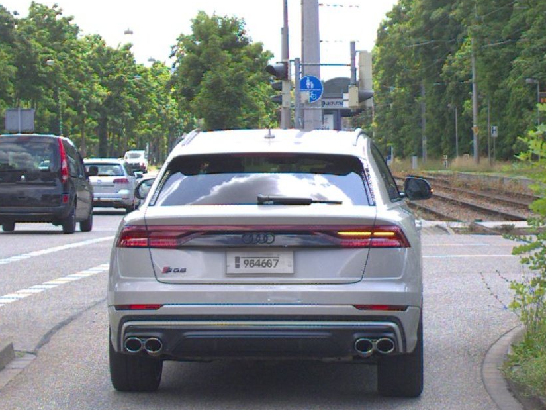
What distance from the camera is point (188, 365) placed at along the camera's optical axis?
45.9ft

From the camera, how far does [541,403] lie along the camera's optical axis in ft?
46.0

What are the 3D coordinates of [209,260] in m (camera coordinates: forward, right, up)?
(13.46, -0.38, -0.33)

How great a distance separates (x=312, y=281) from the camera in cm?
1322

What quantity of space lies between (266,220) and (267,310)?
1.74 ft

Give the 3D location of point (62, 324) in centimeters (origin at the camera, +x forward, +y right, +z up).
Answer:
(1973, -183, -103)

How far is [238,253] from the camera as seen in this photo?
13.5m

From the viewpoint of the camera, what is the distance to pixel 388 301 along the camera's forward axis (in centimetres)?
1336

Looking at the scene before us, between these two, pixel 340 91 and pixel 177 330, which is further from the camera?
pixel 340 91

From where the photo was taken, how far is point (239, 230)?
13417 millimetres

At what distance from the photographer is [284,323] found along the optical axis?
43.8 ft

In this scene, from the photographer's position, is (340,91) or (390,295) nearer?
(390,295)

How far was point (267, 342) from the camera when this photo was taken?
13377 mm

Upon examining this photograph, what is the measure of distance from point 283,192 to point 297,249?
0.35m

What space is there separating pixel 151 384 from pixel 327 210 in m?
1.70

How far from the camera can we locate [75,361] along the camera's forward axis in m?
16.5

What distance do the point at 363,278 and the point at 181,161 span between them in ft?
4.54

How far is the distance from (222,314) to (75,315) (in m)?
7.30

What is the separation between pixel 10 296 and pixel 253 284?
10.1m

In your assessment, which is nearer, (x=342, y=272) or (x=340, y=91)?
(x=342, y=272)

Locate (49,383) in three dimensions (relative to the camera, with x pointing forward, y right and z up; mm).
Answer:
(15044, -1478, -1171)
